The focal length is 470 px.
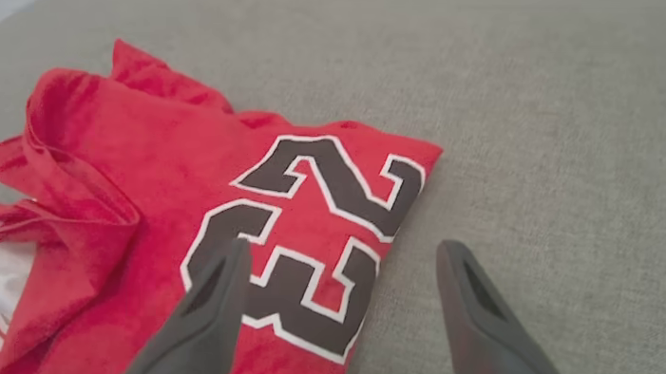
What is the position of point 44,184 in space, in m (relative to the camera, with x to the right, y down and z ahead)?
(-0.134, -0.001, 0.216)

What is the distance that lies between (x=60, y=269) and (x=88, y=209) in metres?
0.027

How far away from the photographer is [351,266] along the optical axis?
176 millimetres

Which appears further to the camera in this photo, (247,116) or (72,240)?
(247,116)

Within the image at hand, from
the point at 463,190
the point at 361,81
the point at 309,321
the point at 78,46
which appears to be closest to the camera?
the point at 309,321

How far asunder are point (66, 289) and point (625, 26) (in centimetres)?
32.7

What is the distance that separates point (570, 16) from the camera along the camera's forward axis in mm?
294

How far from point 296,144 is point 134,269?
8.8 cm

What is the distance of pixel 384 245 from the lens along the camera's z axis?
0.189 meters

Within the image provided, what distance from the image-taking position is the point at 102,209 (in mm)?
205

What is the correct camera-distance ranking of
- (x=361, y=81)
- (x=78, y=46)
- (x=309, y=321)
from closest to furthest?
(x=309, y=321)
(x=361, y=81)
(x=78, y=46)

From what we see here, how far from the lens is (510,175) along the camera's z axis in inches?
8.65

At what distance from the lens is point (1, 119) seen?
1.280ft

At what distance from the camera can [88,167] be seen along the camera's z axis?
22.4 cm

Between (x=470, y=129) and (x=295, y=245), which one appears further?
(x=470, y=129)

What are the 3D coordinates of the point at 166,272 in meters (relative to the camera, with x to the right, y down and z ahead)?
(-0.068, 0.035, 0.192)

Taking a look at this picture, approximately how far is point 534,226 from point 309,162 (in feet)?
0.329

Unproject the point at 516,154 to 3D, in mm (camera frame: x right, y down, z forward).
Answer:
(89, -16, 227)

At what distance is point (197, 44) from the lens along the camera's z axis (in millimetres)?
382

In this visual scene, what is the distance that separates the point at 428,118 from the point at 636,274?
123mm

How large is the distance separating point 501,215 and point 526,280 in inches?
1.27

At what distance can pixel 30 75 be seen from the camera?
43.4 centimetres

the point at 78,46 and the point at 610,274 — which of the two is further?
the point at 78,46
